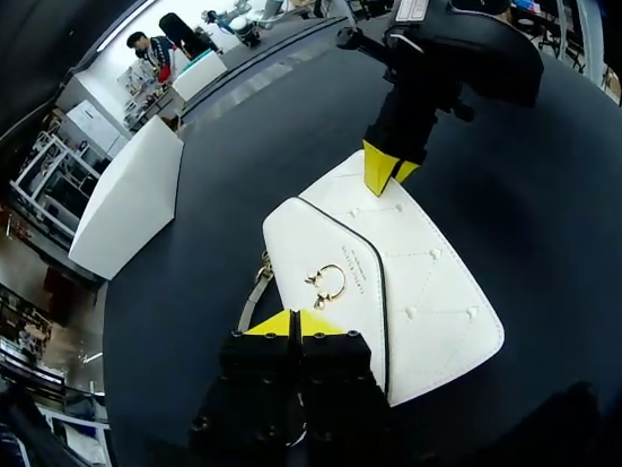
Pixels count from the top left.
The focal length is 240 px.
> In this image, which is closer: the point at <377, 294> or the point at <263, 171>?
point at <377, 294>
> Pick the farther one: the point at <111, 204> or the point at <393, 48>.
point at <111, 204>
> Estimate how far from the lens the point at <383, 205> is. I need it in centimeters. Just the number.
18.7
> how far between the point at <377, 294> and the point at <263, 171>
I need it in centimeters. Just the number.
29.9
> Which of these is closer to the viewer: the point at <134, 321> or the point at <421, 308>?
point at <421, 308>
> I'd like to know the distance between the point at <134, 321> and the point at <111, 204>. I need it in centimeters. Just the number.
23.6
